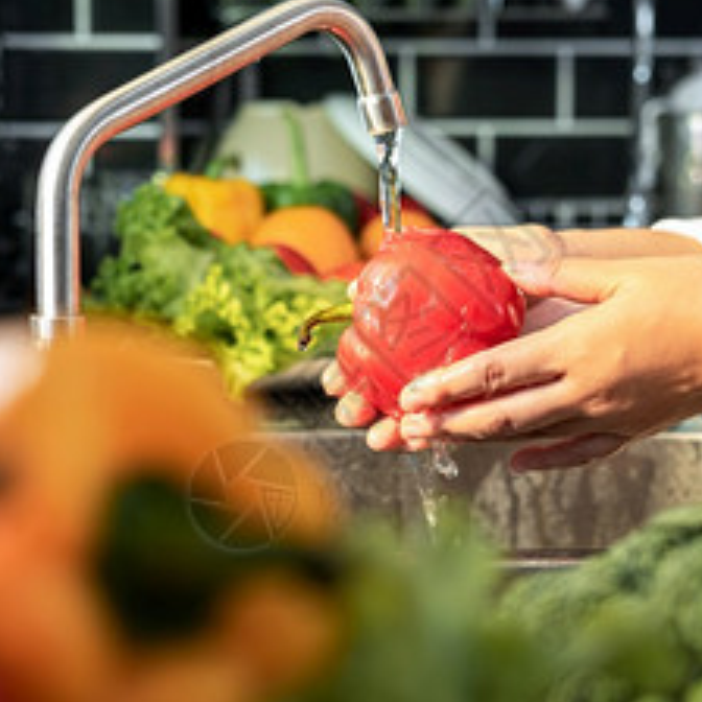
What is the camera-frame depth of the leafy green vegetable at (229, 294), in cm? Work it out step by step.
Edge pixels: (114, 250), (304, 357)
True size across the line of sight ≈ 21.5 cm
Size in the image = √((304 - 114)² + (357 - 250)²) = 218 px
Focal length ≈ 1650 px
Distance = focal length × true size / size in the image = 1650 × 21.5 / 218 = 162.7 cm
